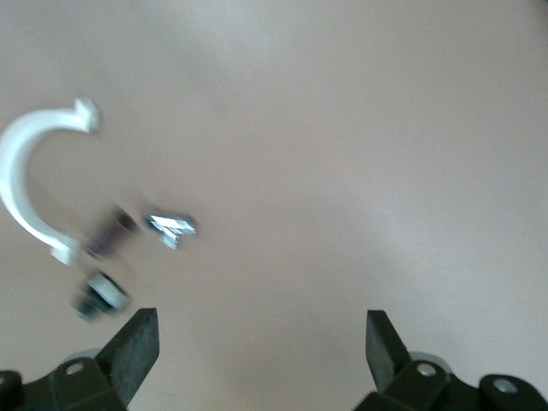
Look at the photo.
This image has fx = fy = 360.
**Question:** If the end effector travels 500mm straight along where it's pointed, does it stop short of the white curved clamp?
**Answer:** nope

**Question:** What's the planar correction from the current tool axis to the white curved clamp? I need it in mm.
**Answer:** 299 left and 108 up

